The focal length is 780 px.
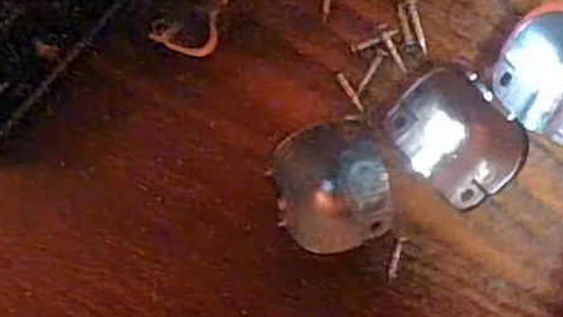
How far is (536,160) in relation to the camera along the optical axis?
0.683 ft

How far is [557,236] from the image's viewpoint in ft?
0.675

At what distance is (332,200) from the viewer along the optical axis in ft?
0.721

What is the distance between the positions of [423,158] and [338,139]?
25 mm

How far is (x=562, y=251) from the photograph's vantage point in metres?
0.205

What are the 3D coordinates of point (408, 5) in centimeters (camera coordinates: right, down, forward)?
(3.7, -4.4, 22.7)

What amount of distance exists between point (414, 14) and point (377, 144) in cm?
3.9

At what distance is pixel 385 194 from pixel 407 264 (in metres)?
0.021

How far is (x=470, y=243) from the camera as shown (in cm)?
21.3

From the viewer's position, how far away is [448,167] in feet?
0.700

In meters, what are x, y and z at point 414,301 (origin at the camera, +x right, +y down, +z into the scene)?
(0.038, 0.040, 0.216)

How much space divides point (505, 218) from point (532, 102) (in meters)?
0.033

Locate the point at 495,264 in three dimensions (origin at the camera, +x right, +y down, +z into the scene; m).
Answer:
(0.059, 0.029, 0.210)

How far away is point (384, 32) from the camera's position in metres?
0.227

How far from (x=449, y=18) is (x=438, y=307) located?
0.083 metres

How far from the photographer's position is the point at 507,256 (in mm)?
209

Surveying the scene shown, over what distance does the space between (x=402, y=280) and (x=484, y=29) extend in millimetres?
75

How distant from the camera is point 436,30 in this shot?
0.735ft
